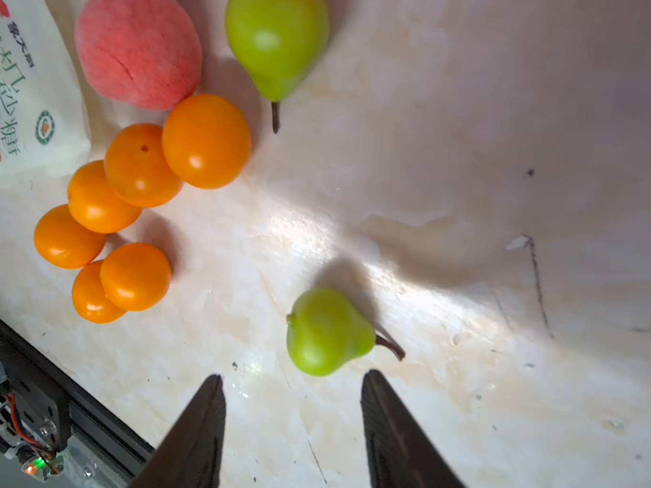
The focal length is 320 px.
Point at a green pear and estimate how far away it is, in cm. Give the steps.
Position in the image: (325, 331)
Opposite edges: (307, 373), (362, 315)
Size in the image = sqrt((362 - 307)^2 + (373 - 315)^2) = 80 px
Physical size: about 2.8 cm
Depth = focal length * physical size / size in the image = 320 * 2.8 / 80 = 11.2 cm
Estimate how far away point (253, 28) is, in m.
0.09
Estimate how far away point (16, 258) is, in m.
0.25
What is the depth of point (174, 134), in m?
0.11
